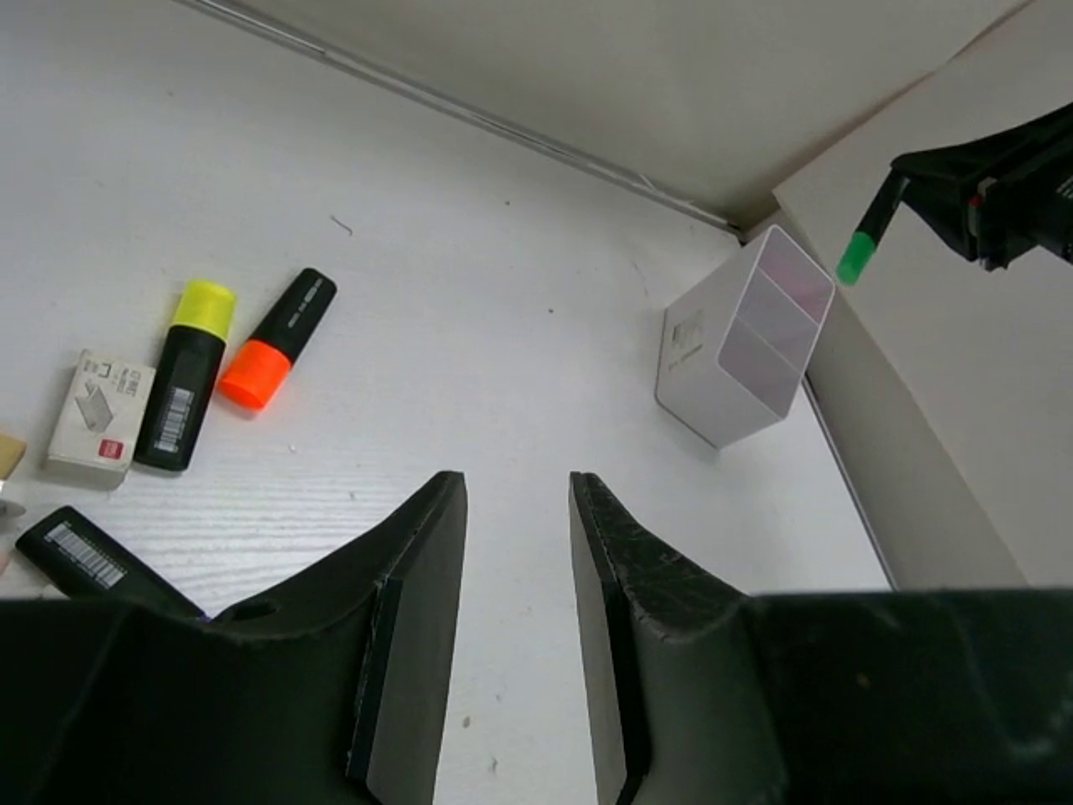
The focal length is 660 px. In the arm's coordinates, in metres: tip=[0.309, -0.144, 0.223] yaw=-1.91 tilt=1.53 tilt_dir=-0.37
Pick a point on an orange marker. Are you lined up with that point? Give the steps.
Orange marker: at (259, 369)
Where the gripper would land if lowered straight down: (238, 677)
Offset right in the picture ≈ -0.033 m (measured in the arm's xy plane; from this camera angle, the point appears right of the landing spot)
Offset up in the picture ≈ 0.144 m
Picture right, in the arm's axes = (cos(yaw), sin(yaw)) = (cos(-1.91), sin(-1.91)) = (-0.333, -0.943)
Picture up, in the arm's axes = (-sin(yaw), cos(yaw)) = (0.943, -0.333)
Move = offset right * picture right + offset up * picture up = -0.033 * (-0.333, -0.943) + 0.144 * (0.943, -0.333) = (0.147, -0.017) m
Target = tip + move = (0.309, -0.144) + (0.147, -0.017) = (0.456, -0.161) m
Length of the move = sqrt(0.147^2 + (-0.017)^2) = 0.148 m
Lined up (within 0.02 m)? 0.148 >= 0.02, so no
